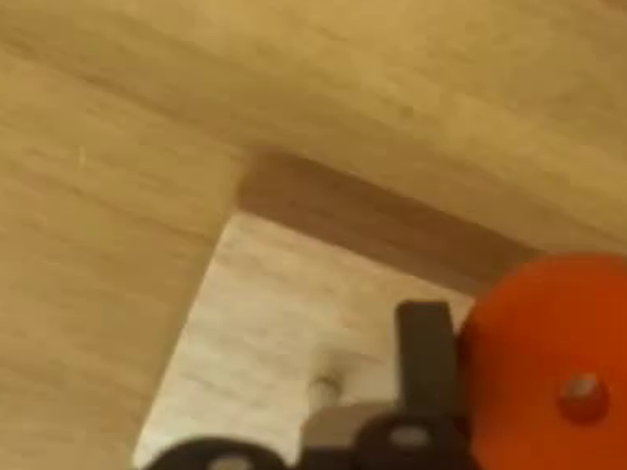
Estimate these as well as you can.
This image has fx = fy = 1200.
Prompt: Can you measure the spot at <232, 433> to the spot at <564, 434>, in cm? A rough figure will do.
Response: About 8 centimeters.

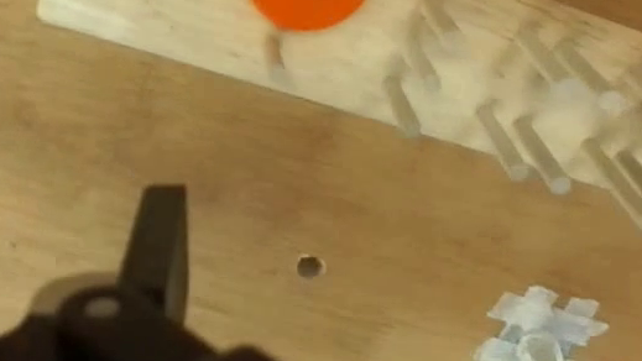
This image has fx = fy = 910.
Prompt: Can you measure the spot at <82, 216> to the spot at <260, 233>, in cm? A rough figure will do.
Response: About 6 centimeters.

